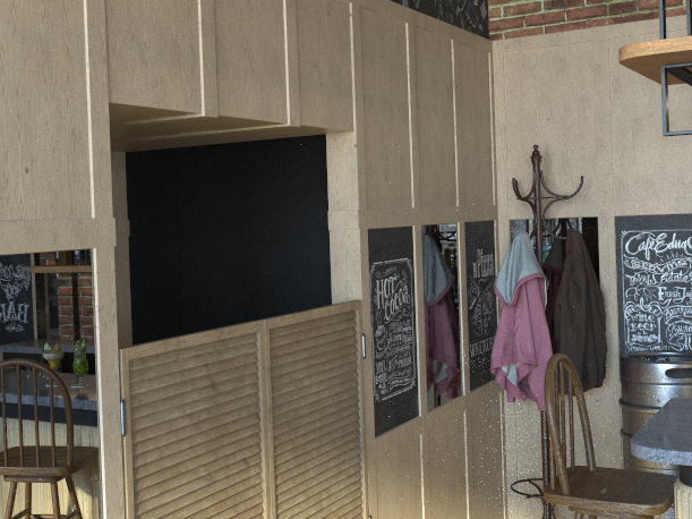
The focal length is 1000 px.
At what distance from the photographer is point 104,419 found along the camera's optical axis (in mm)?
2343

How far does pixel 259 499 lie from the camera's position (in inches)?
118

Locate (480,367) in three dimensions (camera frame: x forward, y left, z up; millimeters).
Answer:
(4825, -620, -504)

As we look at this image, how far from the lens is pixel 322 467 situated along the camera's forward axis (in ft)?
11.1

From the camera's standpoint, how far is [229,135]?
11.5 feet

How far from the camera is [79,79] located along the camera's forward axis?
89.8 inches

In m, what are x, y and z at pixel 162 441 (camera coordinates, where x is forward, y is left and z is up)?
(2.57, 0.47, -0.47)

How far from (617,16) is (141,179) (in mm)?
2368

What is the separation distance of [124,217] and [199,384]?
154cm

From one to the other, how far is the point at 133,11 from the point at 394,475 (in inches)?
85.4

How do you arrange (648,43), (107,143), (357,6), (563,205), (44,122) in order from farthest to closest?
1. (563,205)
2. (357,6)
3. (648,43)
4. (107,143)
5. (44,122)

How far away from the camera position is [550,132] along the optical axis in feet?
16.2

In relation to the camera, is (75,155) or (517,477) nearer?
(75,155)

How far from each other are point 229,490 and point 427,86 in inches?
82.1

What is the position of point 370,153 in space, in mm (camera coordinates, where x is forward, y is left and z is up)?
(3751, -88, 394)

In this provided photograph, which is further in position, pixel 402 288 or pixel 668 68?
pixel 402 288

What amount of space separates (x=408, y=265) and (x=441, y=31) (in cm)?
108

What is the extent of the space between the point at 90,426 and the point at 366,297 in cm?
155

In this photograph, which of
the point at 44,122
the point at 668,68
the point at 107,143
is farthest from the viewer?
the point at 668,68

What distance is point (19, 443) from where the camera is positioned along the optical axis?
82.6 inches

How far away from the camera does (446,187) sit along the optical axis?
446 centimetres

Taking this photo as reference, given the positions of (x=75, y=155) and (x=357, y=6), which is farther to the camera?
(x=357, y=6)

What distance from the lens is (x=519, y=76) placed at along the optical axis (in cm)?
499
